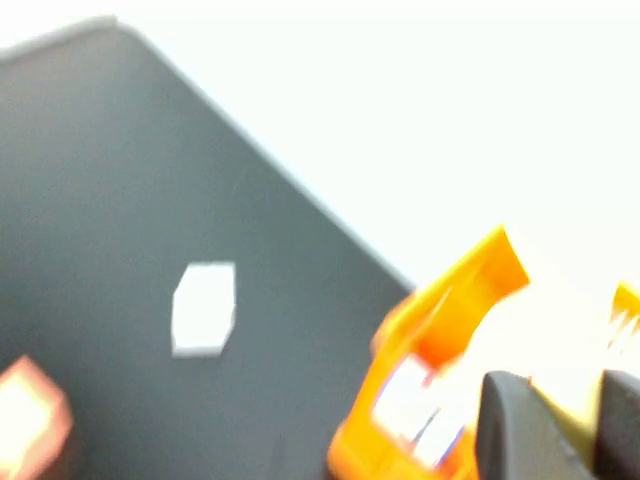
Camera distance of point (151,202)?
0.484 m.
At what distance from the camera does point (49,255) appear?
0.439 m.
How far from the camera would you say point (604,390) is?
0.111 m.
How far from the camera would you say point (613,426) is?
0.108 m.
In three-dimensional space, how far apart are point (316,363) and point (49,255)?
0.207 m.
